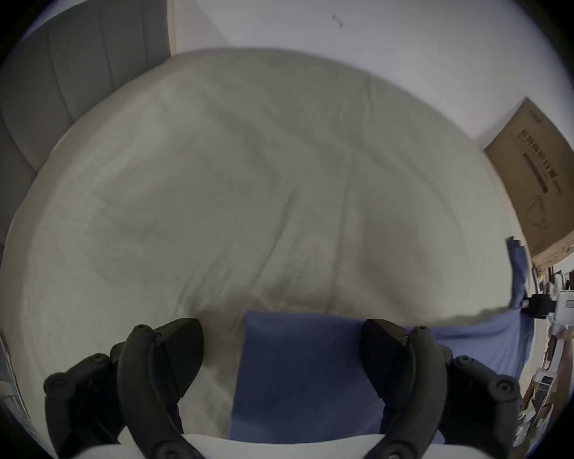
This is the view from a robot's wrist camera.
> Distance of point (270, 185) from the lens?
Roughly 13.3 centimeters
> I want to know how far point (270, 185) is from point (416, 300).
Roughly 14.0 centimeters
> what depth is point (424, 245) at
Roughly 13.2 centimeters
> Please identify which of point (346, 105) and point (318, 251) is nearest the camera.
Point (318, 251)
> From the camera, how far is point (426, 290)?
Roughly 11.4 centimeters
